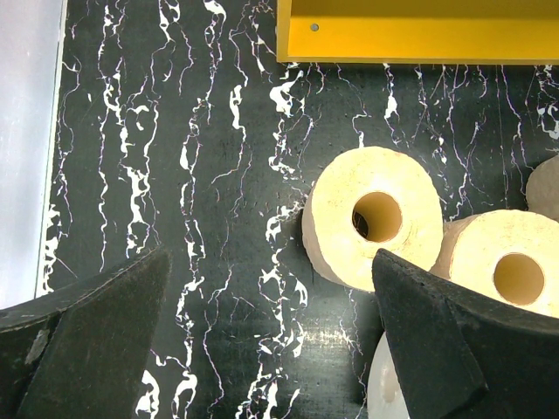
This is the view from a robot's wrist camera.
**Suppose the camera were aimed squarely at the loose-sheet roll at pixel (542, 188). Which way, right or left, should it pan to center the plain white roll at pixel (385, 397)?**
left

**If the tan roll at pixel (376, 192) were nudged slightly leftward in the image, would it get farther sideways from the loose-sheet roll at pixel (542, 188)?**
yes

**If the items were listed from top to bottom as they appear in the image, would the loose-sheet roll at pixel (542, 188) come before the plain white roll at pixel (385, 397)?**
yes

